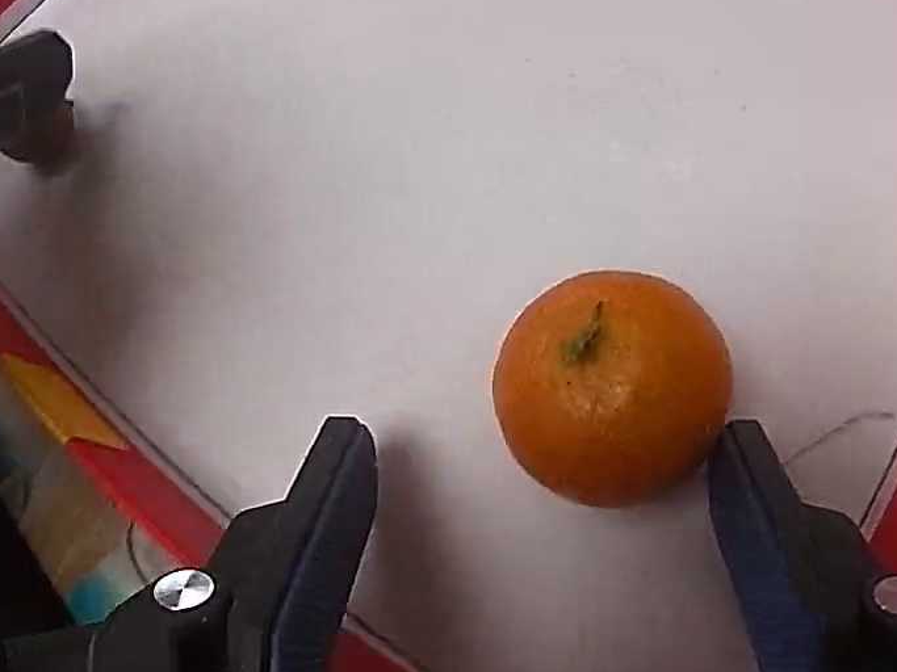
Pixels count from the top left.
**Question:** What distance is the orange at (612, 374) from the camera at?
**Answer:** Around 10.5 cm.

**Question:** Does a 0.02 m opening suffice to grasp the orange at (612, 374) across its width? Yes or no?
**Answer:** No.

